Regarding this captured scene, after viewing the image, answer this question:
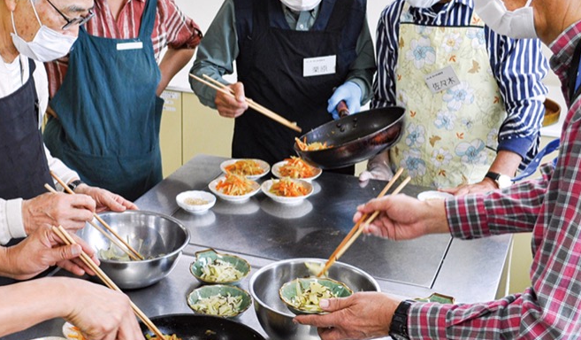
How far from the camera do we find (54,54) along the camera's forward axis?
2156 millimetres

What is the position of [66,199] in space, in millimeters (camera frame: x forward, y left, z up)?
(1927, 552, -73)

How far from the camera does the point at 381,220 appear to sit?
210cm

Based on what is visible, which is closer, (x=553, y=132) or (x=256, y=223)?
(x=256, y=223)

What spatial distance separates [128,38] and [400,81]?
104 cm

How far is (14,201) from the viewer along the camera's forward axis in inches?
76.2

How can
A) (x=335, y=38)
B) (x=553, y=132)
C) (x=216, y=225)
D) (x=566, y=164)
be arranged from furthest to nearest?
1. (x=553, y=132)
2. (x=335, y=38)
3. (x=216, y=225)
4. (x=566, y=164)

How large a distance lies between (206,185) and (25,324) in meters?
1.50

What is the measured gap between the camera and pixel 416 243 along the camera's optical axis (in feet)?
8.04

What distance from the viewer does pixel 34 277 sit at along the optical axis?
2191mm

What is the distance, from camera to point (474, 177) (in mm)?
2931

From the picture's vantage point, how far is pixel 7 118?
2057 mm

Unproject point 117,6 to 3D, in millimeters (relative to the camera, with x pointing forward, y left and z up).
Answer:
(2977, 665, 626)

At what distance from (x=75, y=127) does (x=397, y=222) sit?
1.42m

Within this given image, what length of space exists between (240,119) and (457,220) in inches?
60.2

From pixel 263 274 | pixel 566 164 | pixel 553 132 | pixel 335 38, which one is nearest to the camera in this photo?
pixel 566 164

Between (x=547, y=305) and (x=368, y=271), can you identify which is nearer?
(x=547, y=305)

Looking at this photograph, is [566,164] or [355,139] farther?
[355,139]

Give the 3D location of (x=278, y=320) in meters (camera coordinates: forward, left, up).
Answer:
(1.73, 0.03, -0.32)

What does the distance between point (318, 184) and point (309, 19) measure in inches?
27.1

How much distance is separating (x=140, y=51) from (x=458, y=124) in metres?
1.22

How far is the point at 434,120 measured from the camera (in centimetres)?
291

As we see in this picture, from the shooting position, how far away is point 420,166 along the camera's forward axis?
2.98 m
